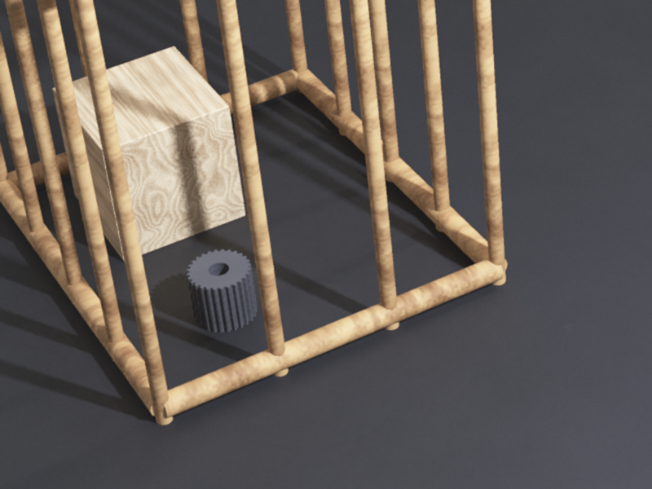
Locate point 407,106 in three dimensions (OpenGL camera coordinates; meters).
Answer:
(0.039, 0.066, -0.975)

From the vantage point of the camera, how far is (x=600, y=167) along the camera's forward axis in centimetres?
92.1

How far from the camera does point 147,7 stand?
107.3 cm

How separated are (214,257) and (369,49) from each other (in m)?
0.138

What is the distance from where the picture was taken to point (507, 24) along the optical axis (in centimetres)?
102.5

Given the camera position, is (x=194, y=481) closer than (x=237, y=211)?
Yes

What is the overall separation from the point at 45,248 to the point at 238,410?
13.5 cm

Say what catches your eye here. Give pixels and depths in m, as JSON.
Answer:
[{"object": "block", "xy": [163, 150], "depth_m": 0.878}]

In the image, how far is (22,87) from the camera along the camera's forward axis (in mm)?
1022

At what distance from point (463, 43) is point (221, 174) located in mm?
177

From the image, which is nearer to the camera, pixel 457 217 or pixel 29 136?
pixel 457 217

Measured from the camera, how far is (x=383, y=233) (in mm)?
814

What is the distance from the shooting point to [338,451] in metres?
0.790

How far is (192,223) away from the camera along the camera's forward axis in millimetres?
906

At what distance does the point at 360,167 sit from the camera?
36.96 inches

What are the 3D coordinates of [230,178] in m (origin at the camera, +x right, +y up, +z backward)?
(-0.042, 0.029, -0.902)

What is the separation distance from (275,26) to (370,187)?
262 millimetres

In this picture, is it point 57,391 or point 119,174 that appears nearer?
point 119,174
